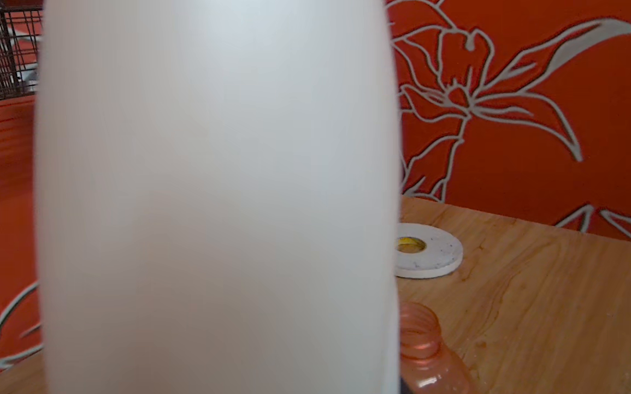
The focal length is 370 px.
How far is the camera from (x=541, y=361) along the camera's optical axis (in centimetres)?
35.7

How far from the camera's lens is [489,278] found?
1.515ft

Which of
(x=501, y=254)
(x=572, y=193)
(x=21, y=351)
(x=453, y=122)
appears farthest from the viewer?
(x=453, y=122)

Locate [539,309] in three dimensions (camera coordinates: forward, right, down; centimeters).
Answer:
(41.3, 20.8, 9.7)

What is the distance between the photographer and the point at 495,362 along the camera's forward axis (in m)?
0.357

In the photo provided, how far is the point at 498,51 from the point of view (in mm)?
601

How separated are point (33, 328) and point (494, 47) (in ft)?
2.399

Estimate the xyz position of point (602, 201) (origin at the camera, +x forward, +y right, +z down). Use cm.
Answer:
(59.3, 38.4, 0.0)

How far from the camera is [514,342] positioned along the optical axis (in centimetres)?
37.6

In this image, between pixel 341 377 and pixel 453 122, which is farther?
pixel 453 122

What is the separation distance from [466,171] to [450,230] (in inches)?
6.79

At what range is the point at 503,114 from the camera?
0.629 meters

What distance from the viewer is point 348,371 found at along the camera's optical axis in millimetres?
57

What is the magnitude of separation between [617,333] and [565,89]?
0.323 metres

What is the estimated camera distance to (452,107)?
67.2cm

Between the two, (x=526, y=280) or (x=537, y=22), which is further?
(x=537, y=22)

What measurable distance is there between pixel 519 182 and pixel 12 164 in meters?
0.713
